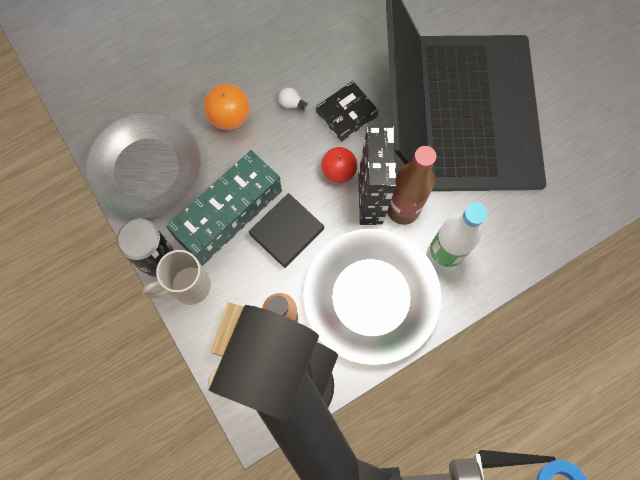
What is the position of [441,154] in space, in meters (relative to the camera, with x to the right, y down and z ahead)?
(0.216, -0.152, 1.140)

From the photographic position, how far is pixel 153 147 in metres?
1.148

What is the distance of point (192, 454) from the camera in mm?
1652

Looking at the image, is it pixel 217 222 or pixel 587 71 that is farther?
pixel 587 71

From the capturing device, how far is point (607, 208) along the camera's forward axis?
1129 mm

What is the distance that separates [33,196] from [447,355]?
125.1 cm

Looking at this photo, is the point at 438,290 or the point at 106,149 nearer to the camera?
the point at 438,290

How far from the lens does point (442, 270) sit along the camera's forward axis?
1.082 m

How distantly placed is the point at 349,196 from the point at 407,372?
0.749 meters

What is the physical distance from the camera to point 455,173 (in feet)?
3.713

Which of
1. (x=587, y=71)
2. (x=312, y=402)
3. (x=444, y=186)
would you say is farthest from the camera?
(x=587, y=71)

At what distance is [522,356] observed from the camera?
1.730 meters

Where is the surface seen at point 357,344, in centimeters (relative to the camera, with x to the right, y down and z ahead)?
(6.1, 17.1, 104.8)

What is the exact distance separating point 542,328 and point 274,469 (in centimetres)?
81.1

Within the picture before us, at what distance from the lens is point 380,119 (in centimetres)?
117.2

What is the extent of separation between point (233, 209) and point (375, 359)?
335mm

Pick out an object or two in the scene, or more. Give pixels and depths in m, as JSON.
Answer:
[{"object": "box", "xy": [376, 174], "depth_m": 0.936}]

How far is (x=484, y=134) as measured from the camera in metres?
1.153
